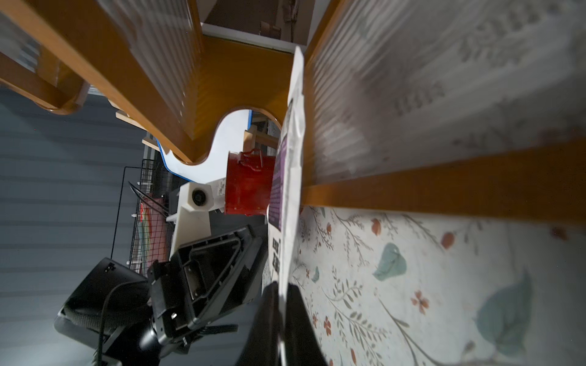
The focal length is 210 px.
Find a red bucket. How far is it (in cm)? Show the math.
Position in the image: (249, 174)
Edge pixels: (247, 214), (252, 150)
Size in the image = sqrt((252 - 247)^2 + (214 - 150)^2) = 64 px
Physical size ≈ 8.9 cm
Distance from the camera = focal length * physical size / size in the image = 210 * 8.9 / 64 = 29.2 cm
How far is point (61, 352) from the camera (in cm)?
53.6
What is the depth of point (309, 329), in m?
0.070
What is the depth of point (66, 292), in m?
0.556
